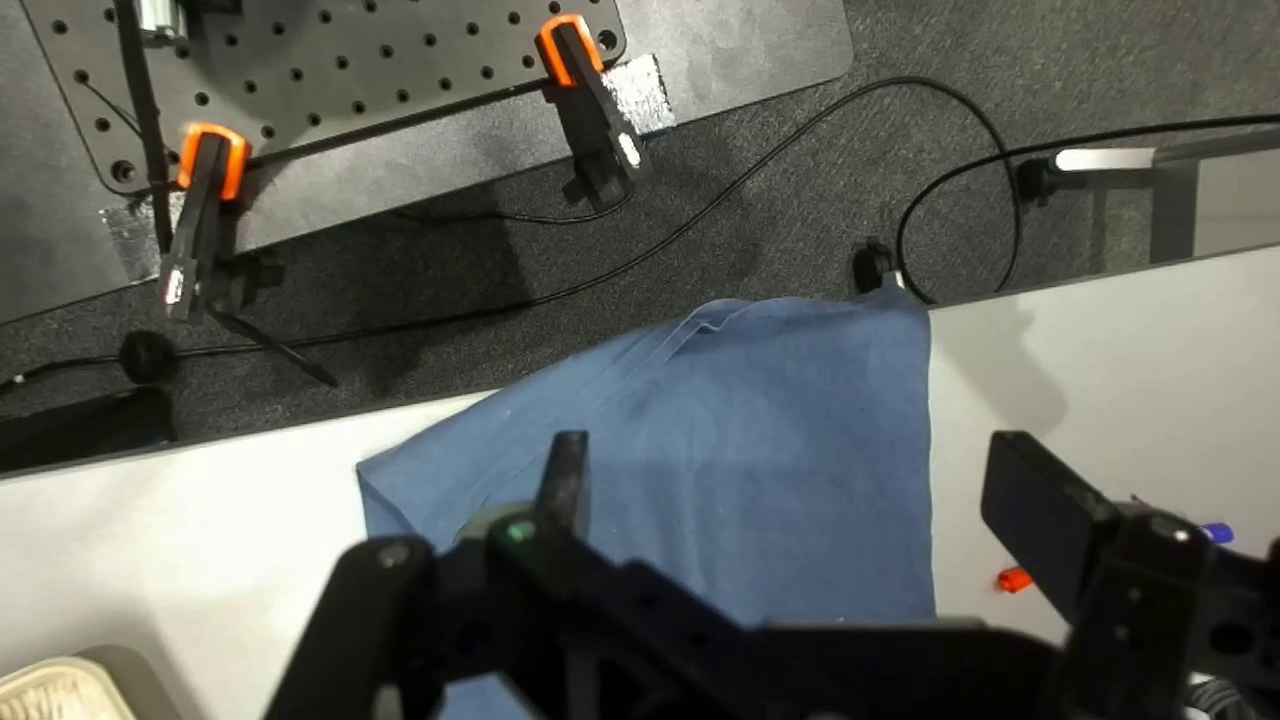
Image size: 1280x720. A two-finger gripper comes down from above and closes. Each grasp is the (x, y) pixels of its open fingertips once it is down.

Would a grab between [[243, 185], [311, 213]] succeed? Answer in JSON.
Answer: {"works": false, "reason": "misses"}

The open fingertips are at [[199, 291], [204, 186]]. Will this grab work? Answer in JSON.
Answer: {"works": false, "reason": "too_narrow"}

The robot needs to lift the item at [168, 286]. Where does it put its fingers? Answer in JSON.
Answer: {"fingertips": [[171, 212], [244, 232]]}

